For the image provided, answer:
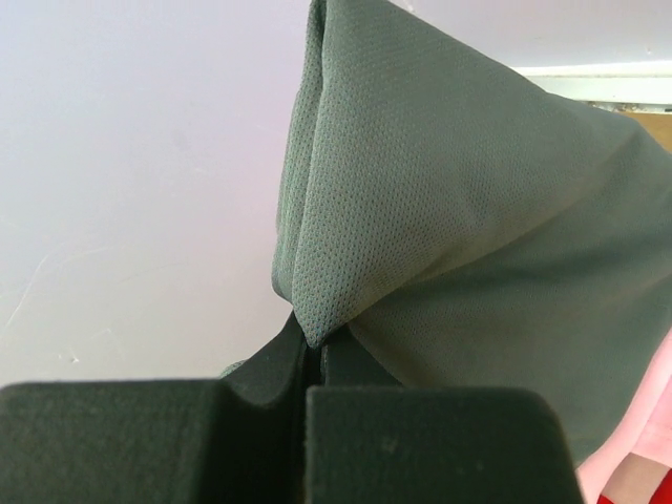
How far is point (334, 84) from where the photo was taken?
0.331 feet

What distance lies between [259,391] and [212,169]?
0.326 m

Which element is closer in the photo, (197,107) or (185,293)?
(197,107)

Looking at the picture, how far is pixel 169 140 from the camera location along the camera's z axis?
339 mm

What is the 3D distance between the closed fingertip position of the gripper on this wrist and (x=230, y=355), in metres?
0.325

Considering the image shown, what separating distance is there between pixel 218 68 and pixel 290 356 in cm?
32.1

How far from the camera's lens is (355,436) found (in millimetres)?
31

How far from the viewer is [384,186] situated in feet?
0.327

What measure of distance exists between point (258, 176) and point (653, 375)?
0.330 m

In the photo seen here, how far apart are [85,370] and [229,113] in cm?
26.1

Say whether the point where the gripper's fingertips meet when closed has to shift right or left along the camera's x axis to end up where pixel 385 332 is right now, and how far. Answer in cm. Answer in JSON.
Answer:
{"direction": "right", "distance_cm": 2.1}

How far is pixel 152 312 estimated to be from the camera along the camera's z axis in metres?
0.380

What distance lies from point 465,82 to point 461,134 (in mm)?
19

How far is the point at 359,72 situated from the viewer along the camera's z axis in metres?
0.102

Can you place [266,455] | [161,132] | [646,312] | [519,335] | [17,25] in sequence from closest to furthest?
[266,455] < [519,335] < [646,312] < [17,25] < [161,132]

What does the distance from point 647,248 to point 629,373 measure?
54 millimetres

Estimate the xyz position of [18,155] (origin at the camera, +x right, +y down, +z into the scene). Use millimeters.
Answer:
(-228, -72, 289)

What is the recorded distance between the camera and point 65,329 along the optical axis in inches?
13.52

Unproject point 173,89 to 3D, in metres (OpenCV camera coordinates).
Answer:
(-0.133, -0.135, 0.329)

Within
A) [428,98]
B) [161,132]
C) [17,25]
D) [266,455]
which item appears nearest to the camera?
[266,455]

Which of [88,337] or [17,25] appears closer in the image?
[17,25]

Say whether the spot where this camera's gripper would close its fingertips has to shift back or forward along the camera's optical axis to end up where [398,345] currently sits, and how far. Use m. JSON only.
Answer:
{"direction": "back", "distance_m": 0.018}

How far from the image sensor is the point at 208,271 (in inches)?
15.60

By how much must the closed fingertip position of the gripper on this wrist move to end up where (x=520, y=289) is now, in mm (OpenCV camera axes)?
(75, -7, 5)

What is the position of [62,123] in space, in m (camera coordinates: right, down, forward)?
(-0.202, -0.098, 0.297)

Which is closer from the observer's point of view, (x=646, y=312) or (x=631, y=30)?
(x=646, y=312)

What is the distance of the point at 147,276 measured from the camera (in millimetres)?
366
